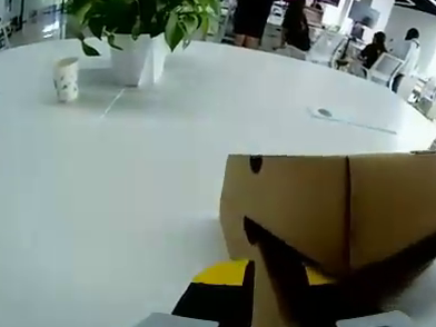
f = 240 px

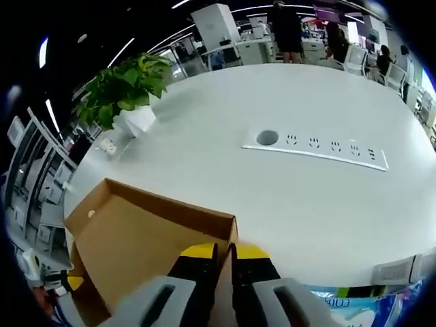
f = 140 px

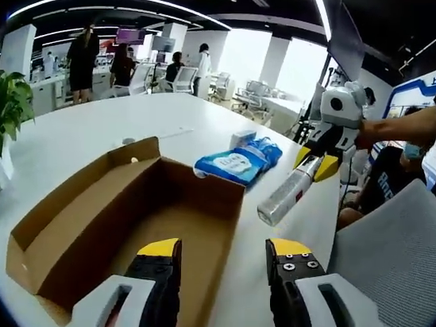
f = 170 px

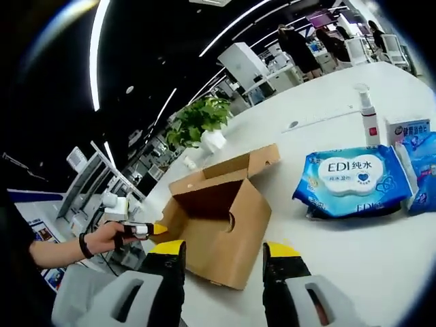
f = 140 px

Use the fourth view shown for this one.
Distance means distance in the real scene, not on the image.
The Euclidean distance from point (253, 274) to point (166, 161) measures 5620 mm.
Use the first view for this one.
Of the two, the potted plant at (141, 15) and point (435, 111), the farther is point (435, 111).
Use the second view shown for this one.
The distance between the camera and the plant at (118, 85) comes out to 278 mm.
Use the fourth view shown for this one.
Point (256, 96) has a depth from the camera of 3676 mm.
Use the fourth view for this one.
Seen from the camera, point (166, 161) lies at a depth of 5275 mm.
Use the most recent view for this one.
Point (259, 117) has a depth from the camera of 732 mm.
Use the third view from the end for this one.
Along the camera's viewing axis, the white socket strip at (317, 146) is 206 mm out.
